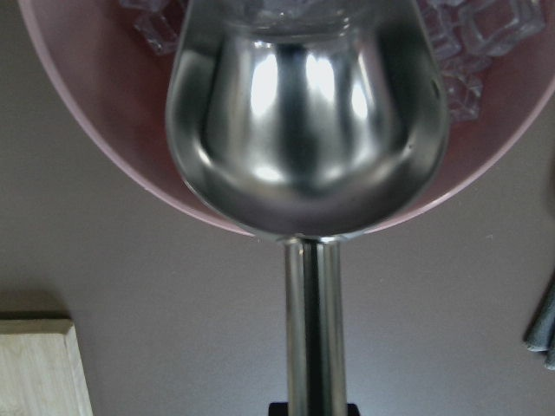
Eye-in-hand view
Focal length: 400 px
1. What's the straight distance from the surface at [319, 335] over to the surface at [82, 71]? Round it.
13 cm
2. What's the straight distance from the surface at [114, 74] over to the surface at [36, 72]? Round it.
9 cm
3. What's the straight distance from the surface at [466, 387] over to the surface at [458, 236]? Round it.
16 cm
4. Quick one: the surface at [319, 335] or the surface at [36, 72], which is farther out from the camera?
the surface at [36, 72]
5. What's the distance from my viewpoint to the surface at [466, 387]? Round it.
36 cm
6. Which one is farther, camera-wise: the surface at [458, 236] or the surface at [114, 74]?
the surface at [458, 236]
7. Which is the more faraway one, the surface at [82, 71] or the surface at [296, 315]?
the surface at [82, 71]
